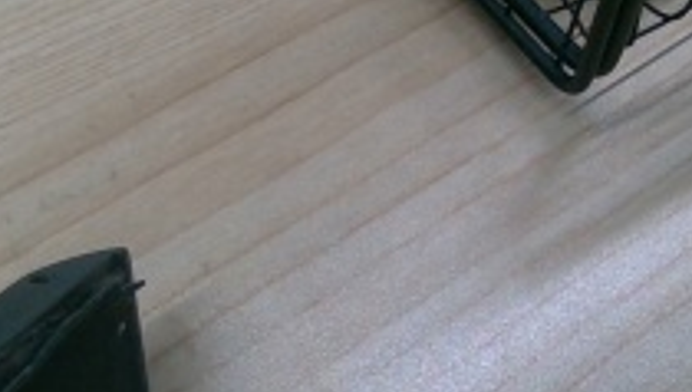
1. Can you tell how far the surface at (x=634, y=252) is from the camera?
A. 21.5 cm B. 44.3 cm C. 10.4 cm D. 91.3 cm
C.
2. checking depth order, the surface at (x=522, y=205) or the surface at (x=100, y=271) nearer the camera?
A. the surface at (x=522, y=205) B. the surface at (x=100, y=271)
B.
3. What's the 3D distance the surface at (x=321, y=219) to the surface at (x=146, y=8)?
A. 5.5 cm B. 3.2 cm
A.
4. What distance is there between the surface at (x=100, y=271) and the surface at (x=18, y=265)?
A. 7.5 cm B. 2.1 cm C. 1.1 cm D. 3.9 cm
D.
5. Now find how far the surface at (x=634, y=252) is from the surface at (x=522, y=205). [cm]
1.8 cm
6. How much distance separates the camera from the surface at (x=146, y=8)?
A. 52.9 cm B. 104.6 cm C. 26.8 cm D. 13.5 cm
D.
